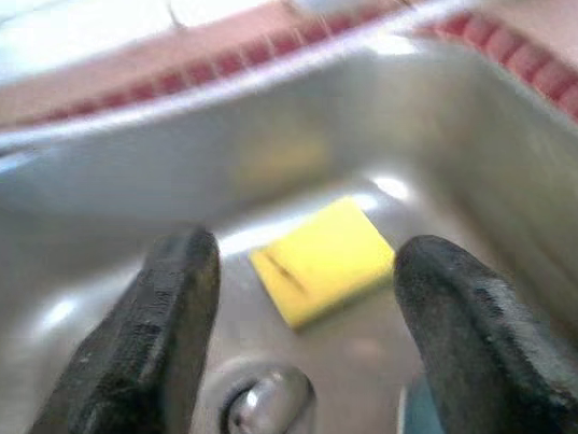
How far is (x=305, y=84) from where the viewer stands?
0.913ft

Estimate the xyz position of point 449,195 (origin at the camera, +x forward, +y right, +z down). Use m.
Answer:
(0.335, 0.123, -0.017)

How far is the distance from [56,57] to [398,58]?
0.802 feet

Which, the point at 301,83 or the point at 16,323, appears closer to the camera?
the point at 301,83

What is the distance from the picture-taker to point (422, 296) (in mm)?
91

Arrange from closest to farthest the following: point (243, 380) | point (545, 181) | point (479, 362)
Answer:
1. point (479, 362)
2. point (545, 181)
3. point (243, 380)

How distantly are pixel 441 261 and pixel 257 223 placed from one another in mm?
277

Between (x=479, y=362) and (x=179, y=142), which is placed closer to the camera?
(x=479, y=362)

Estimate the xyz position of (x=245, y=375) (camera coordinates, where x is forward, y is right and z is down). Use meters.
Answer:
(0.310, -0.031, 0.114)

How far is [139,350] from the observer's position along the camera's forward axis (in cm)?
6.0

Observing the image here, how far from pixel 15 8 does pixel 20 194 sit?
126 mm

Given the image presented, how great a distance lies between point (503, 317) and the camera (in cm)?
6.7

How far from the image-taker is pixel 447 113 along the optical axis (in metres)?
0.288

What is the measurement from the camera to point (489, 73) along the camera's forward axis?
0.245 meters

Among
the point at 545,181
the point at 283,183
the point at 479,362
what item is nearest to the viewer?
the point at 479,362

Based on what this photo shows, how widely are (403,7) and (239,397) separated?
0.277 m

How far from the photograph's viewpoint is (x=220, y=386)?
310 millimetres

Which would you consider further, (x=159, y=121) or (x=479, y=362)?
(x=159, y=121)

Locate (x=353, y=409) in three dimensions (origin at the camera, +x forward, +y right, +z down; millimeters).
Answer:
(282, 42, 125)

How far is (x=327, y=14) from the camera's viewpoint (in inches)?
10.93

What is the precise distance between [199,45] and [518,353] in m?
0.281

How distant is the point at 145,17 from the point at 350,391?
300 millimetres

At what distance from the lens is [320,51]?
264 mm
